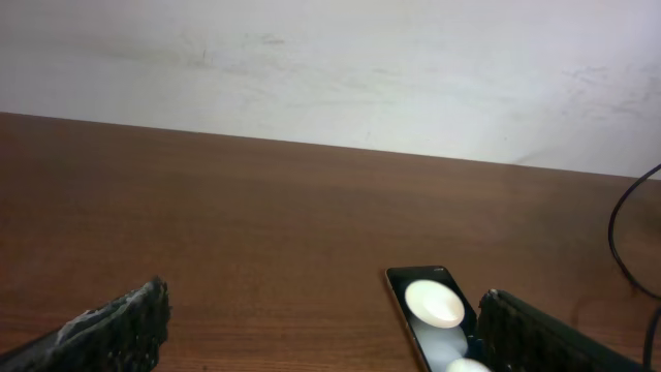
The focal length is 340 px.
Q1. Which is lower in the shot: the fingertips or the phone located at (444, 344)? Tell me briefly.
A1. The phone located at (444, 344) is lower in the shot.

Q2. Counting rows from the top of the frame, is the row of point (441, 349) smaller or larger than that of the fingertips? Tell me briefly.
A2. The row number is larger for point (441, 349).

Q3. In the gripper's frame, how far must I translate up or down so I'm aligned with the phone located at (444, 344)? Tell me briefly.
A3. Move 0.173 metres down.

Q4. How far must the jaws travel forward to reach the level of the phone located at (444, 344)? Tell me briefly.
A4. 0.125 metres ahead.

